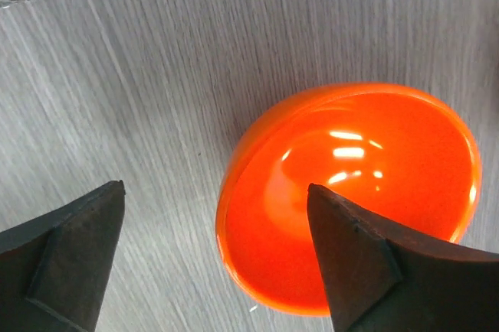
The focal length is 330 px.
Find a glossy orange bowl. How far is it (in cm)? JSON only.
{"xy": [369, 140], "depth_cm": 15.7}
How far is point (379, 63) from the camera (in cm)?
17.0
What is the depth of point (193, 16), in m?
0.15
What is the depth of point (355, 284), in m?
0.10
